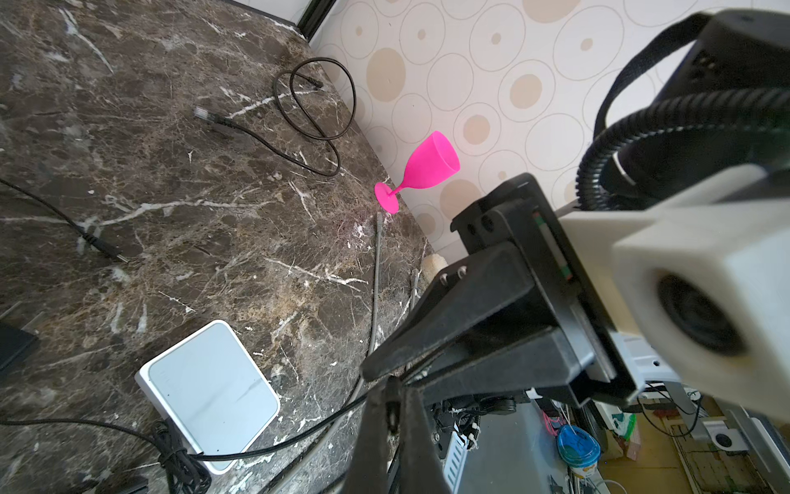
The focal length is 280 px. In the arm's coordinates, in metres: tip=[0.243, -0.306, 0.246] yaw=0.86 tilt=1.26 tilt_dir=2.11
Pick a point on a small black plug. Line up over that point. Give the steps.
Small black plug: at (391, 416)
Going straight down, the gripper lands at: (189, 449)
Offset right in the image ≈ -0.007 m (measured in the arm's xy plane; from this camera angle, the point appears right of the landing spot)
Offset up in the image ≈ -0.004 m
Image right, in the arm's axes = (cos(yaw), sin(yaw)) = (cos(0.86), sin(0.86)) = (0.652, 0.758)
Image up, in the arm's axes = (-sin(yaw), cos(yaw)) = (-0.758, 0.652)
Move = offset right * image right + offset up * image up = -0.007 * (0.652, 0.758) + (-0.004) * (-0.758, 0.652) = (-0.002, -0.008) m
New position = tip + move = (0.243, -0.306) + (-0.002, -0.008) = (0.241, -0.314) m
Length of the move = sqrt((-0.002)^2 + (-0.008)^2) = 0.008 m
Lined up already (within 0.02 m)? 0.008 < 0.02, so yes
